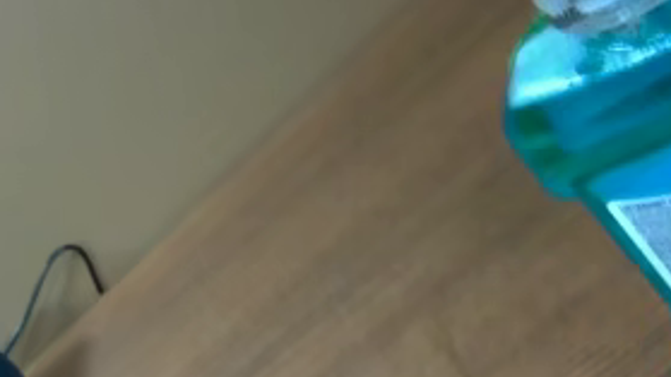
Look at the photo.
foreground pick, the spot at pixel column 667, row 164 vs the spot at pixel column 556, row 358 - the spot at pixel column 667, row 164
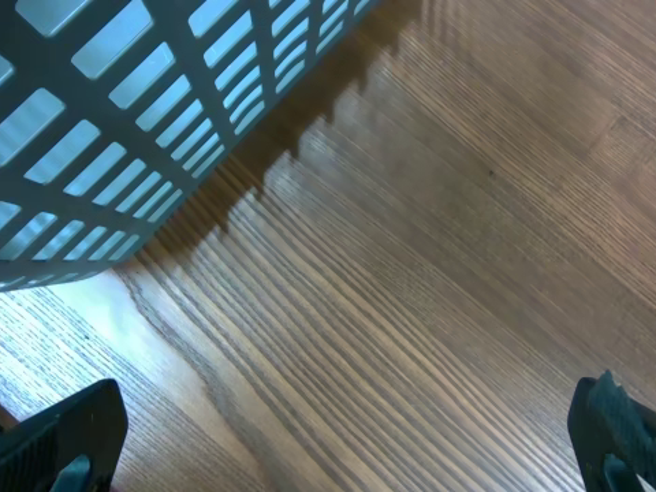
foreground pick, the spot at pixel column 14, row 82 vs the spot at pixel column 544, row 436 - the spot at pixel column 14, row 82
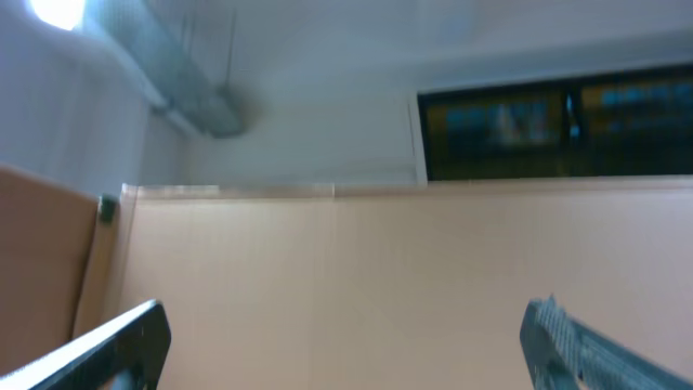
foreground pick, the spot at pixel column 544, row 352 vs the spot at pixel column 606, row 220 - the spot at pixel column 544, row 352
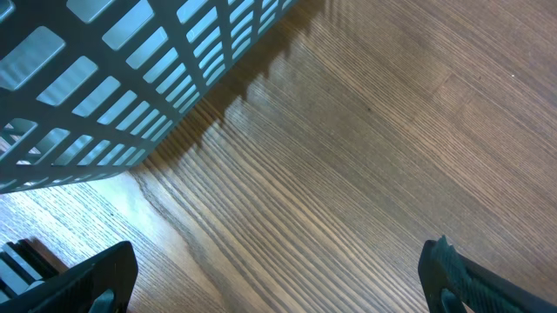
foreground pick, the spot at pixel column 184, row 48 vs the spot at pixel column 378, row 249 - the spot at pixel column 184, row 48
